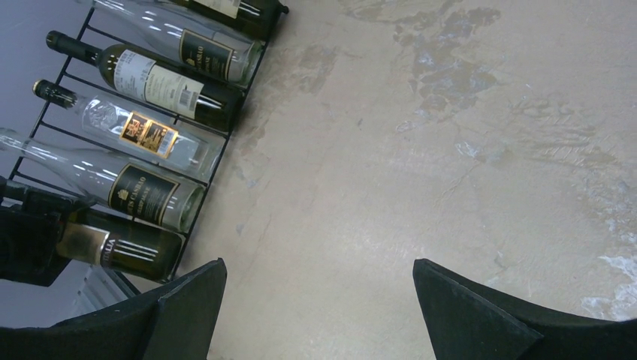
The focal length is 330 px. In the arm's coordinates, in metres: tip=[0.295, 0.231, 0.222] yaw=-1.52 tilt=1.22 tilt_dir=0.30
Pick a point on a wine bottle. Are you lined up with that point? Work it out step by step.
Wine bottle: pixel (129, 185)
Where the gripper would land, going straight down: (443, 295)
Gap right in the image ≈ -0.388 m
Gap up in the image ≈ 0.162 m
Image right, in the arm's axes = (cos(yaw), sin(yaw)) = (cos(-1.52), sin(-1.52)) = (0.051, -0.999)
Image up, in the arm's axes = (-sin(yaw), cos(yaw)) = (0.999, 0.051)
Move = gap right · image right + gap up · image up = -0.388 · (0.051, -0.999) + 0.162 · (0.999, 0.051) = (0.142, 0.396) m
Target = tip + move = (0.295, 0.231) + (0.142, 0.396) = (0.437, 0.627) m
Length of the move = √(0.142² + 0.396²) = 0.421 m
Lined up (within 0.02 m)? 0.421 ≥ 0.02, so no
